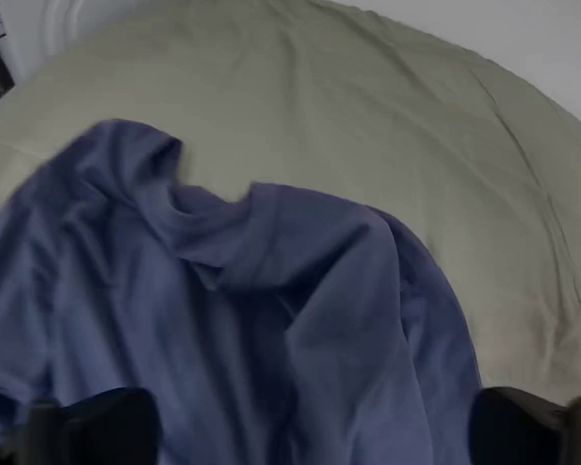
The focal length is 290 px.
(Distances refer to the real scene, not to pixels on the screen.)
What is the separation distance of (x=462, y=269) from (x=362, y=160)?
4.81 inches

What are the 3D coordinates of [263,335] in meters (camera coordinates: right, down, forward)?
(-0.017, 0.061, 0.166)

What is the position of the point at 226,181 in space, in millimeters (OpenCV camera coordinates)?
(-47, -38, 210)

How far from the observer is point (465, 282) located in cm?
18.5

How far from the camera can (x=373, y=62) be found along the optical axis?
0.373 m

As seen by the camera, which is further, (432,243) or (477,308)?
(432,243)

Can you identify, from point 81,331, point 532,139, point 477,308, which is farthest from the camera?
point 532,139

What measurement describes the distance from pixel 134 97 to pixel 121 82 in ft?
0.160

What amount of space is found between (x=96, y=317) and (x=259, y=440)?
12.6 centimetres

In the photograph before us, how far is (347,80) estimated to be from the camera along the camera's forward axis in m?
0.320

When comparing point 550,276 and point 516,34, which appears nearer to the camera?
point 550,276

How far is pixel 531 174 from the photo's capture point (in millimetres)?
284

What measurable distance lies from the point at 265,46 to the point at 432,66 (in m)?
0.295

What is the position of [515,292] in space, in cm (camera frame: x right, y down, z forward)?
(18.2, 4.6, 18.4)

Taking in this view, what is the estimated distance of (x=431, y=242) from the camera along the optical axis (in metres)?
0.200

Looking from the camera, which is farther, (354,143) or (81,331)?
(354,143)

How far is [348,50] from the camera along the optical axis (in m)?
0.384

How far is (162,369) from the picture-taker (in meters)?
0.147

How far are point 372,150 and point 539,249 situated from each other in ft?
0.637

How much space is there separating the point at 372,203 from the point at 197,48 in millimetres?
321

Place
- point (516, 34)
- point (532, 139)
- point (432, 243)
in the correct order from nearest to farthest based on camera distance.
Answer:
point (432, 243) < point (532, 139) < point (516, 34)

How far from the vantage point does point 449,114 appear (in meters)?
0.320

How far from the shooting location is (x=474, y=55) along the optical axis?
1.940ft
